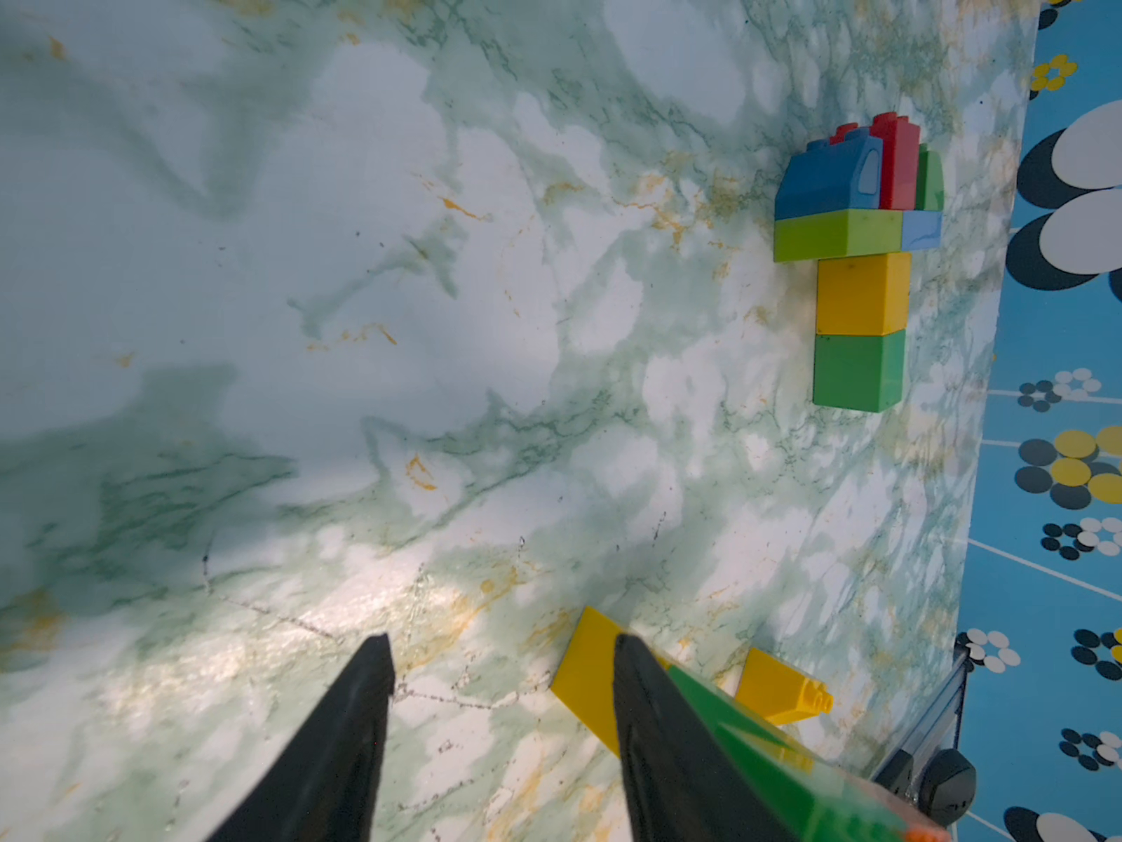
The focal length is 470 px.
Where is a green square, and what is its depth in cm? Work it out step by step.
Pixel: (857, 363)
Endpoints: (858, 409), (860, 336)
Apparent size = √((860 − 858)² + (409 − 336)²) = 73 px
True size ≈ 3.7 cm
Depth = focal length × true size ÷ apparent size = 470 × 3.7 ÷ 73 = 23.8 cm
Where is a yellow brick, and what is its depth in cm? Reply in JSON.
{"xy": [861, 285], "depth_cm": 24.5}
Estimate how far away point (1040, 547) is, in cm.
51.7
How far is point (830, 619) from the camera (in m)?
0.324
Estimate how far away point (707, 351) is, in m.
0.210
